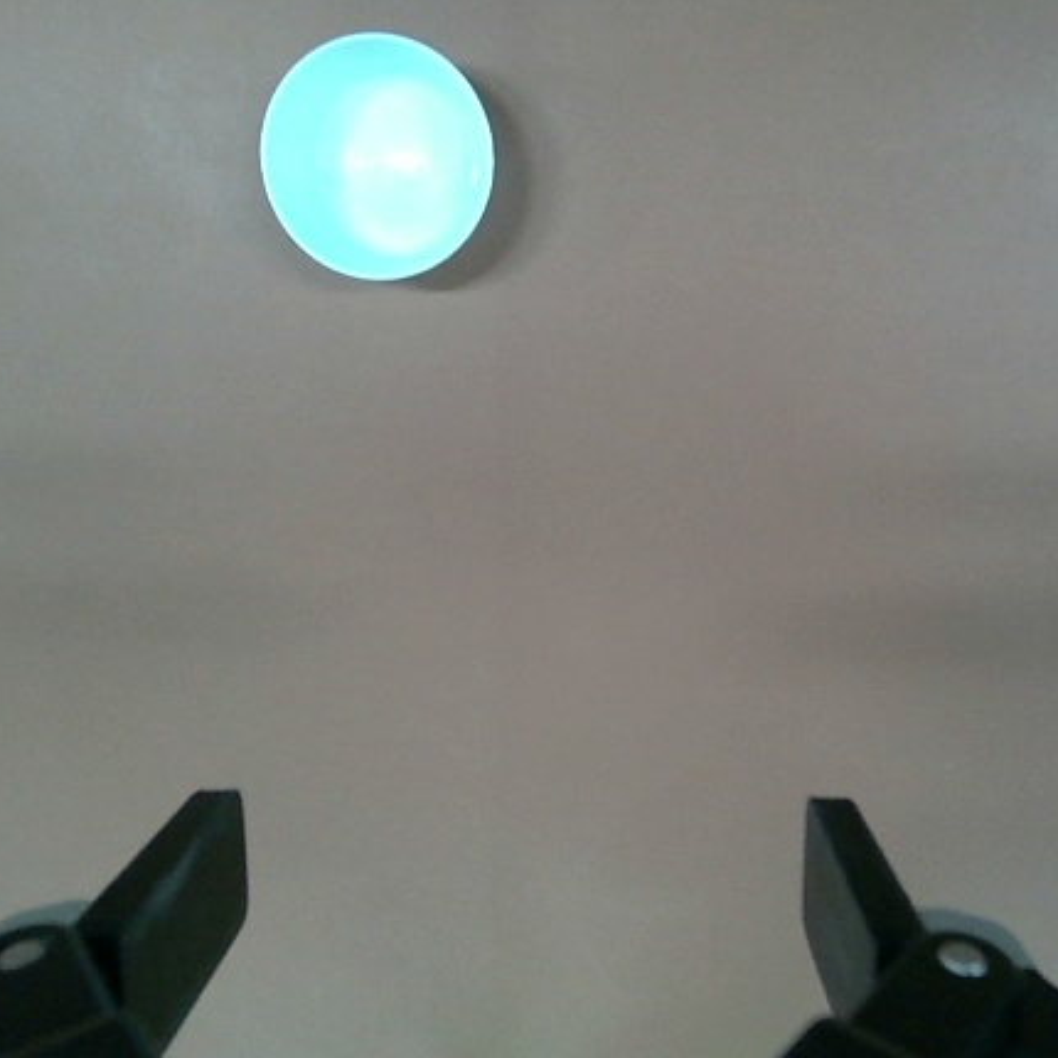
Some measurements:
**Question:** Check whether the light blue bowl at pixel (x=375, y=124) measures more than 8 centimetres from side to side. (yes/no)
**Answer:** yes

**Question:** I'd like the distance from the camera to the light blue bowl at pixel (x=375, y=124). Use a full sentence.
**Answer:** The distance between the camera and the light blue bowl at pixel (x=375, y=124) comes out to 51.1 centimetres.

